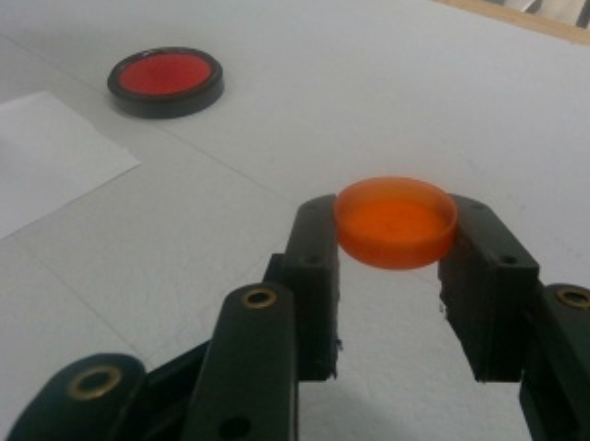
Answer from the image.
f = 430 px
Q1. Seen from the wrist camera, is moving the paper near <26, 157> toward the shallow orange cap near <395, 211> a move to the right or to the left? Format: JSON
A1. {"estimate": "right"}

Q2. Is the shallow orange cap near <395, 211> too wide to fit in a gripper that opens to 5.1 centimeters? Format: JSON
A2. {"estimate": false}

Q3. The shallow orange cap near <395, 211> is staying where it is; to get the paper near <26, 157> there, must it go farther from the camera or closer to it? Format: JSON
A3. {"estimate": "closer"}

